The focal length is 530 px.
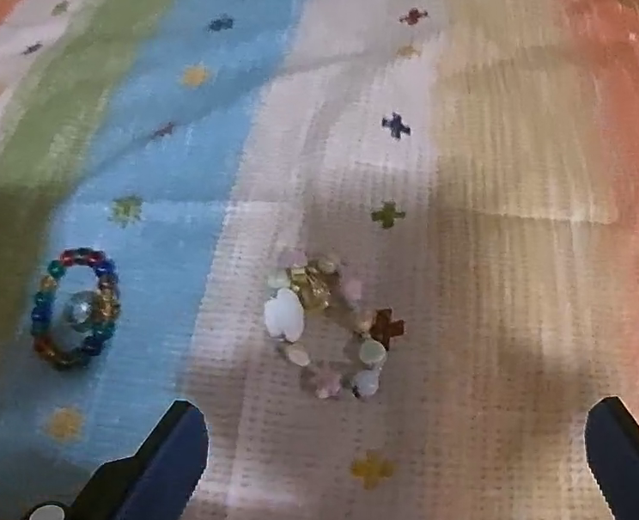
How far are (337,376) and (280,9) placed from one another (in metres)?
0.28

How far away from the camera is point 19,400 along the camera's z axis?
229 millimetres

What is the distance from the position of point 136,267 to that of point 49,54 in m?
0.26

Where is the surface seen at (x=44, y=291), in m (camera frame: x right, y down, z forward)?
(-0.151, 0.016, 0.261)

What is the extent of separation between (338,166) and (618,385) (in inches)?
6.70

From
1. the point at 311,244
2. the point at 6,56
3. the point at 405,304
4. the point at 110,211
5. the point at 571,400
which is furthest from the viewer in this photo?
the point at 6,56

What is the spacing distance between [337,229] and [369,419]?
0.09 meters

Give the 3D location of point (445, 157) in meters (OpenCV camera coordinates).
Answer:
(0.064, -0.053, 0.263)

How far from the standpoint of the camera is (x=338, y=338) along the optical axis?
22.0cm

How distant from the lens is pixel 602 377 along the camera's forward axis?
0.636 ft

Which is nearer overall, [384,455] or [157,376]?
[384,455]

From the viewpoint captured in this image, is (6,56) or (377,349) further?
(6,56)

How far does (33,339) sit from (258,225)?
0.14 meters

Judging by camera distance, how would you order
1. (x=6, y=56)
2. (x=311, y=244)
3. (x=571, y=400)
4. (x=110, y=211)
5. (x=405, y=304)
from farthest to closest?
(x=6, y=56)
(x=110, y=211)
(x=311, y=244)
(x=405, y=304)
(x=571, y=400)

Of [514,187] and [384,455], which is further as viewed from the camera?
[514,187]

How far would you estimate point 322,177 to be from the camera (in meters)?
0.27

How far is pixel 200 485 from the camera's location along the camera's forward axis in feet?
0.64

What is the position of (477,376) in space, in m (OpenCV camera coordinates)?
(0.063, 0.047, 0.202)

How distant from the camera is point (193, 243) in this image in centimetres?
25.9

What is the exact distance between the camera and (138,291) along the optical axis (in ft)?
0.82

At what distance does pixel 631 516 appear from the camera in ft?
0.25

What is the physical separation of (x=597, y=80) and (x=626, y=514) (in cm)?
28.9

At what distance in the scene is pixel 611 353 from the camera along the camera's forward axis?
0.650 feet
